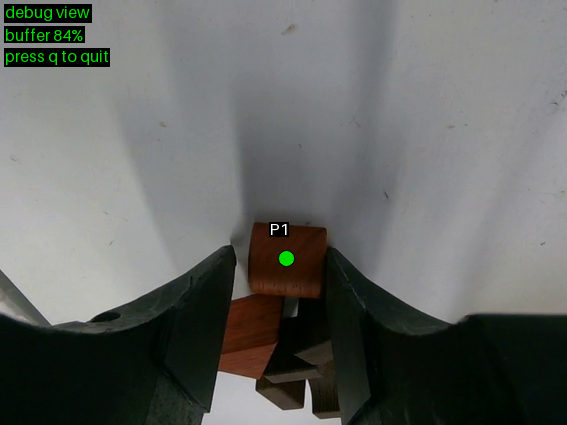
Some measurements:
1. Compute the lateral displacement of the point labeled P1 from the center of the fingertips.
Right 0.004 m
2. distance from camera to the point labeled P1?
0.132 m
